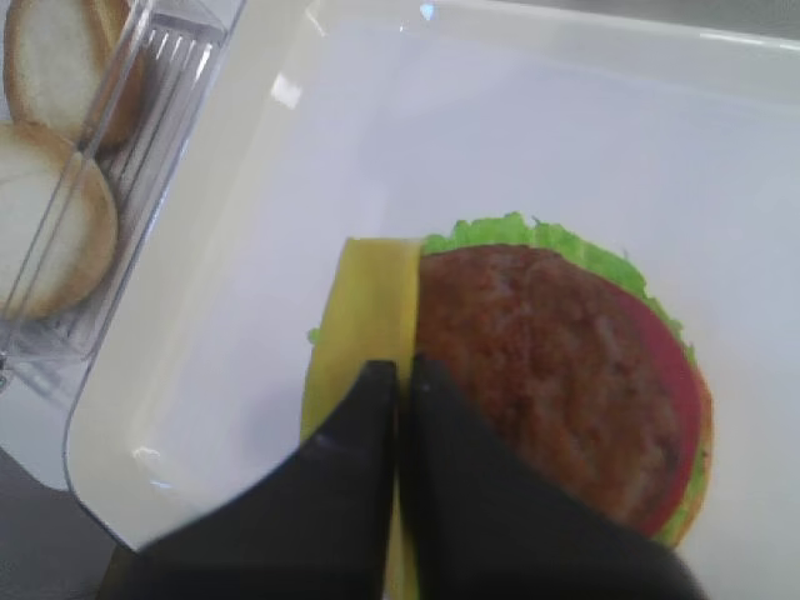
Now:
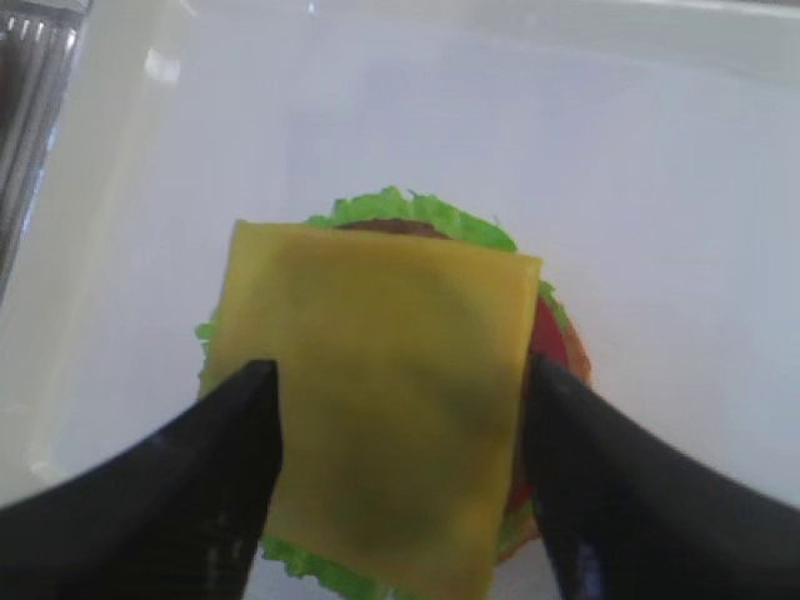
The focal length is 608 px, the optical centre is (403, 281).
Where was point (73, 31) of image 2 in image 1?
[210, 46]
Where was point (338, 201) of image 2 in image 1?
[458, 222]
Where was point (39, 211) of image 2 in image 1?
[167, 212]
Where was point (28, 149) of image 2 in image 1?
[157, 153]
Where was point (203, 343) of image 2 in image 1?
[312, 347]
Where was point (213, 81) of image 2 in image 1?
[337, 100]
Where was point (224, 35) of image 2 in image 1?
[352, 57]
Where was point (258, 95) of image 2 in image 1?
[380, 116]
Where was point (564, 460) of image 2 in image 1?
on the gripper
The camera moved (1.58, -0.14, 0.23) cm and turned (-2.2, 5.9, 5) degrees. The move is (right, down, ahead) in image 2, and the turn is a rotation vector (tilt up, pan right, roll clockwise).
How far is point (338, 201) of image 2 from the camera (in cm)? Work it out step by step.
Same point in image 1: (458, 222)
Lens distortion: small
Corrected for the turn = (458, 222) rotated by (2.2, -5.9, -5) degrees = (389, 197)
Shift in x = 389 - 338 = 51 px
Pixels from centre = 389 - 403 = -14 px
Depth = (focal length * move right - pixels from centre * move ahead) / shift = (608 * 1.58 - (-14) * 0.23) / 51 = (960.64 - (-3.22)) / 51 = 963.86 / 51 = 18.9 cm
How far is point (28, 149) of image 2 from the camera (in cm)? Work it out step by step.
Same point in image 1: (157, 153)
Lens distortion: small
Corrected for the turn = (157, 153) rotated by (2.2, -5.9, -5) degrees = (66, 147)
Shift in x = 66 - 28 = 38 px
Pixels from centre = 66 - 403 = -337 px
Depth = (focal length * move right - pixels from centre * move ahead) / shift = (608 * 1.58 - (-337) * 0.23) / 38 = (960.64 - (-77.51)) / 38 = 1038.15 / 38 = 27.3 cm
